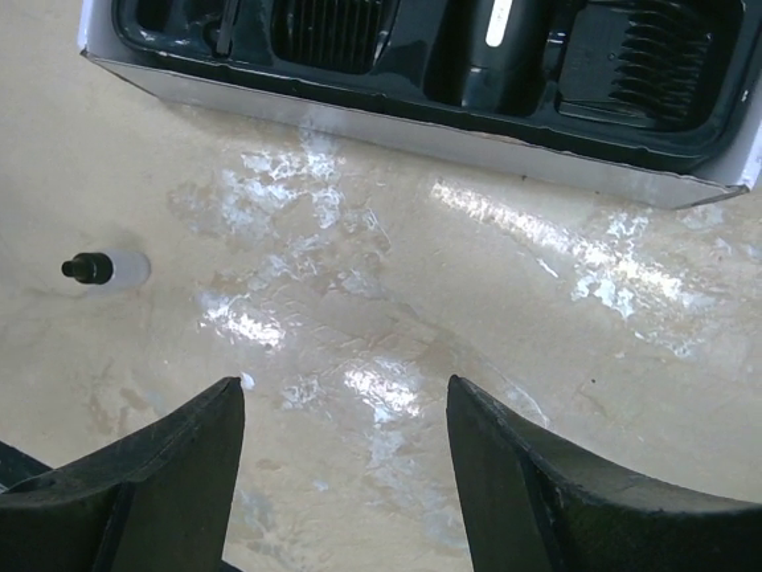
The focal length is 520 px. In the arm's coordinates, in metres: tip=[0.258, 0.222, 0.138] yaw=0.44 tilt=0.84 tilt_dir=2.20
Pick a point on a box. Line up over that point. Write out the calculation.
Box: at (728, 175)
Spot straight below the gripper: (396, 348)
Offset right in the image ≈ 0.126 m
Offset up in the image ≈ 0.070 m
Image right, in the arm's axes = (cos(yaw), sin(yaw)) = (cos(0.44), sin(0.44)) = (0.905, 0.426)
Image up, in the arm's axes = (-sin(yaw), cos(yaw)) = (-0.426, 0.905)
Move = offset right × image right + offset up × image up = 0.126 × (0.905, 0.426) + 0.070 × (-0.426, 0.905) = (0.084, 0.117) m
Target = tip + move = (0.258, 0.222) + (0.084, 0.117) = (0.342, 0.339) m
Distance to move = √(0.084² + 0.117²) = 0.144 m
Already lined up (within 0.02 m)? 0.144 ≥ 0.02, so no
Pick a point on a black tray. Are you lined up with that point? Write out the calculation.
Black tray: at (648, 93)
Spot straight below the gripper: (396, 348)
Offset right in the image ≈ 0.103 m
Offset up in the image ≈ 0.105 m
Image right, in the arm's axes = (cos(yaw), sin(yaw)) = (cos(0.44), sin(0.44)) = (0.905, 0.426)
Image up, in the arm's axes = (-sin(yaw), cos(yaw)) = (-0.426, 0.905)
Move = offset right × image right + offset up × image up = 0.103 × (0.905, 0.426) + 0.105 × (-0.426, 0.905) = (0.048, 0.139) m
Target = tip + move = (0.258, 0.222) + (0.048, 0.139) = (0.306, 0.361) m
Distance to move = √(0.048² + 0.139²) = 0.147 m
Lined up (within 0.02 m)? 0.147 ≥ 0.02, so no
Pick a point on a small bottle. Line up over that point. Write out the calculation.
Small bottle: at (107, 268)
Spot straight below the gripper: (396, 348)
Offset right in the image ≈ -0.141 m
Offset up in the image ≈ 0.041 m
Image right, in the arm's axes = (cos(yaw), sin(yaw)) = (cos(0.44), sin(0.44)) = (0.905, 0.426)
Image up, in the arm's axes = (-sin(yaw), cos(yaw)) = (-0.426, 0.905)
Move = offset right × image right + offset up × image up = -0.141 × (0.905, 0.426) + 0.041 × (-0.426, 0.905) = (-0.145, -0.023) m
Target = tip + move = (0.258, 0.222) + (-0.145, -0.023) = (0.113, 0.199) m
Distance to move = √((-0.145)² + (-0.023)²) = 0.147 m
Already lined up (within 0.02 m)? 0.147 ≥ 0.02, so no
